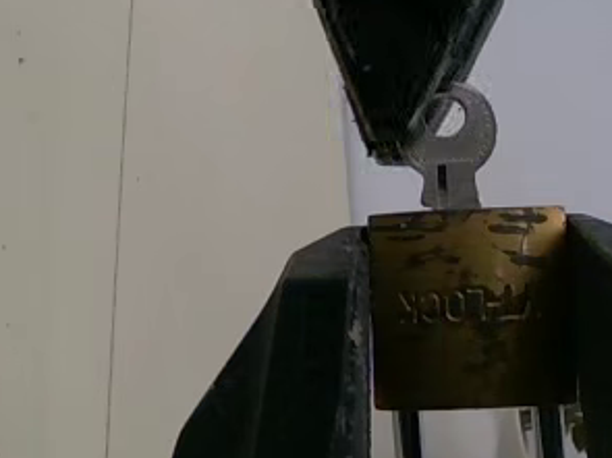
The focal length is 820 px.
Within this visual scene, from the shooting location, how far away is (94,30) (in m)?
0.348

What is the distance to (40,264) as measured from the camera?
299mm

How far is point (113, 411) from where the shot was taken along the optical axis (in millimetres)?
327

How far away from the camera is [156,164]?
1.237 ft

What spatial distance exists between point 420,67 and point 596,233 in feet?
0.091

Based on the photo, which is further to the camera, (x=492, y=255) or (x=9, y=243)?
(x=9, y=243)

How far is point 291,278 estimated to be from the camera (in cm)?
8.3

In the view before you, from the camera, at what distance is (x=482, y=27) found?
9.5cm

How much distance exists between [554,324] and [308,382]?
38 millimetres

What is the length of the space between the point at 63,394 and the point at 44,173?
0.262 feet

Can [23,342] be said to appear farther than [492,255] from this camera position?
Yes

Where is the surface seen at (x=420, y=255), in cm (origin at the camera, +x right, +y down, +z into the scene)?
(1.4, 0.3, 9.7)

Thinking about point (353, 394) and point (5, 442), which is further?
point (5, 442)

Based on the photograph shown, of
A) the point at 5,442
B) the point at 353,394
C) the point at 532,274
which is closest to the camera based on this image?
the point at 353,394

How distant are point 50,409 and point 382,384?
0.738 feet

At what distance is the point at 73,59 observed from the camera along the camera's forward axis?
0.332 meters

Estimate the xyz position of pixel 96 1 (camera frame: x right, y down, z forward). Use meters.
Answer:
(-0.089, -0.098, 0.353)

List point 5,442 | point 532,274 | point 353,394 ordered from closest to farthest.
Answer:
point 353,394 < point 532,274 < point 5,442

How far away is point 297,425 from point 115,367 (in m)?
0.277

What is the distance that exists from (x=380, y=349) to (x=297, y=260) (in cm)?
1.6

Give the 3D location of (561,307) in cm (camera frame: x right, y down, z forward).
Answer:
(3.0, 0.9, 9.4)

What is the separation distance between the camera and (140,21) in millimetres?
381

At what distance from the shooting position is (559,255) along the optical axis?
95mm
